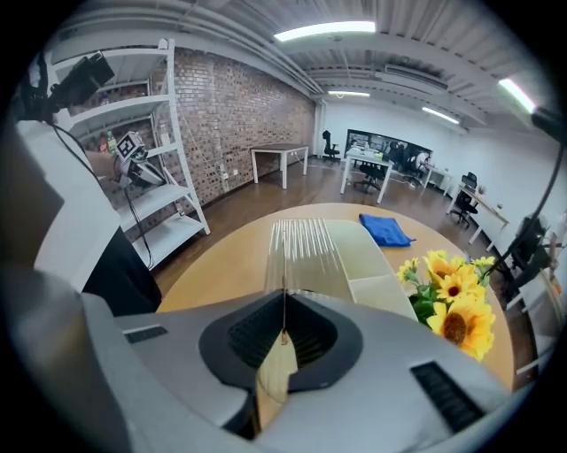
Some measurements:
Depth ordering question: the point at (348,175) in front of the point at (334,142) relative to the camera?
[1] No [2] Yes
2
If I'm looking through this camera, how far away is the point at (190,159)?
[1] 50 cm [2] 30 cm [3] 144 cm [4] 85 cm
3
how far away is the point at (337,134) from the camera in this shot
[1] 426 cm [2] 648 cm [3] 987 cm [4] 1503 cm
1
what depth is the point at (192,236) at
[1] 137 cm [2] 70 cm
1
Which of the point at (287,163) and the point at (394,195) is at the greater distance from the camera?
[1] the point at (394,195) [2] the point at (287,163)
2
